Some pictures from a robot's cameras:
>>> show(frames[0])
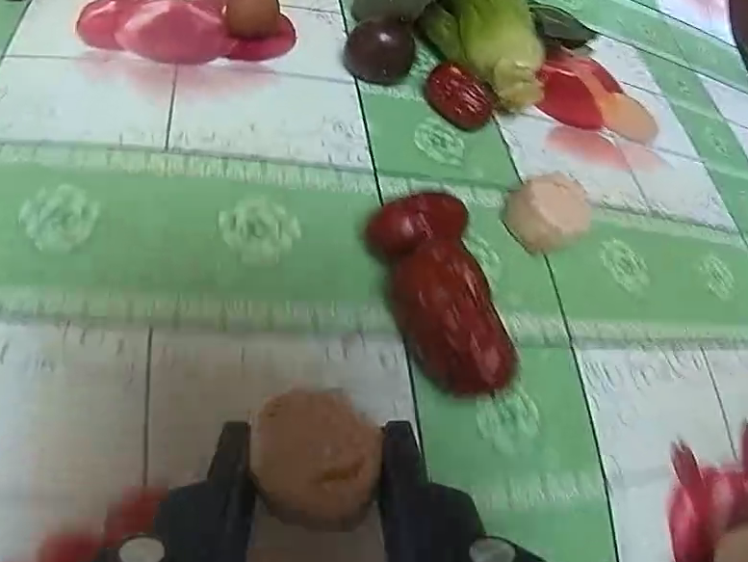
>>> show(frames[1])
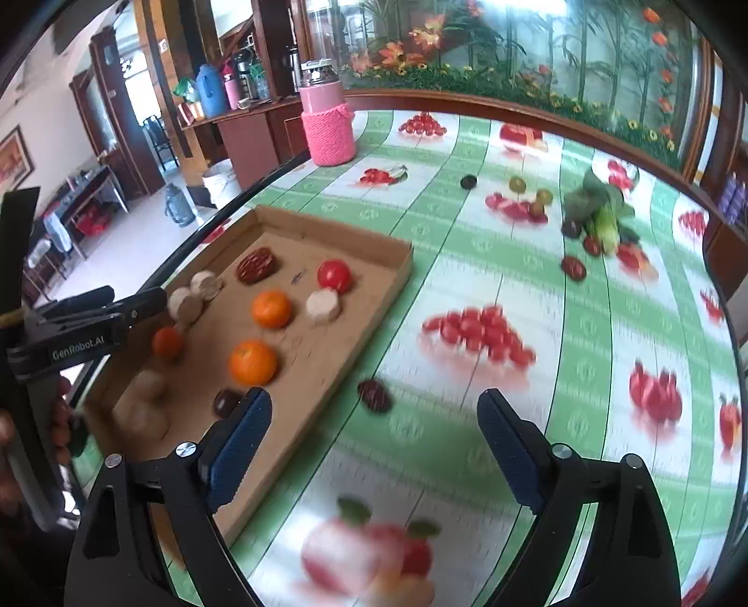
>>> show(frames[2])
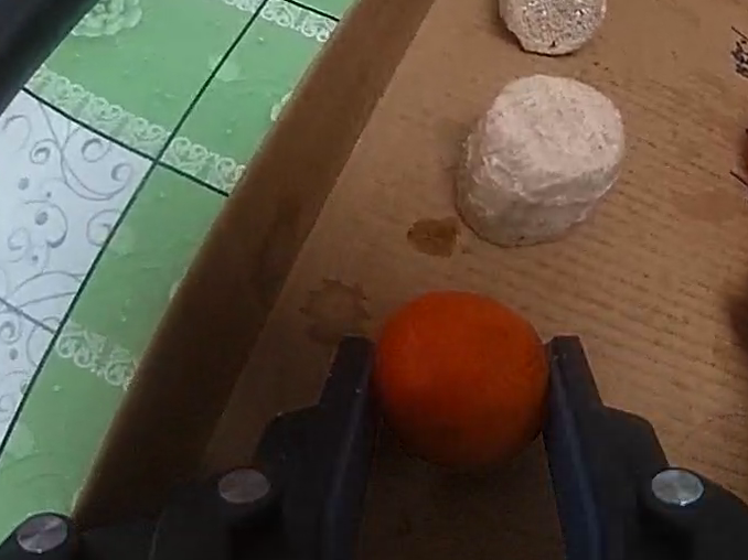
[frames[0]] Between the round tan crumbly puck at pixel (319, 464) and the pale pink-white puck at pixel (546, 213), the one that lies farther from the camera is the pale pink-white puck.
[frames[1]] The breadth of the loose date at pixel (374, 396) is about 2 cm.
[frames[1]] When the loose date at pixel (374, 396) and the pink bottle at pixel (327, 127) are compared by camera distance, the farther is the pink bottle.
